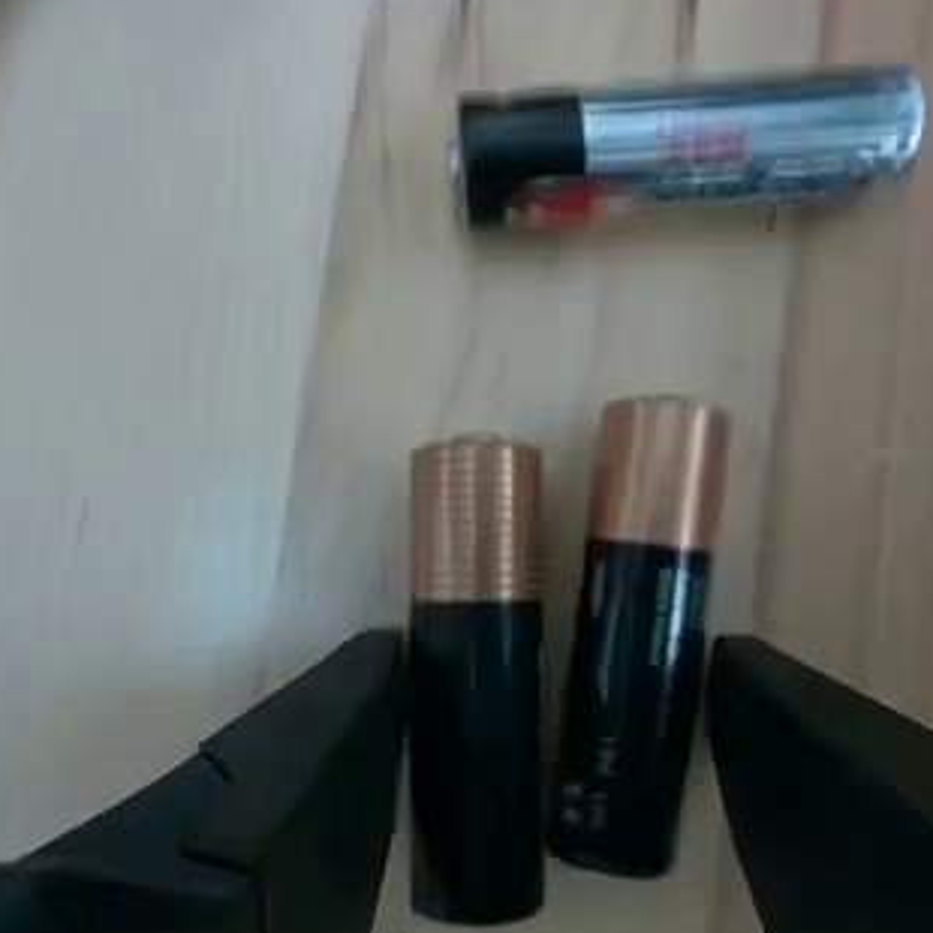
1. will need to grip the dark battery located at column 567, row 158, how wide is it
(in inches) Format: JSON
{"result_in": 0.5}
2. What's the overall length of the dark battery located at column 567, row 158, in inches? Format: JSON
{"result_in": 2.0}
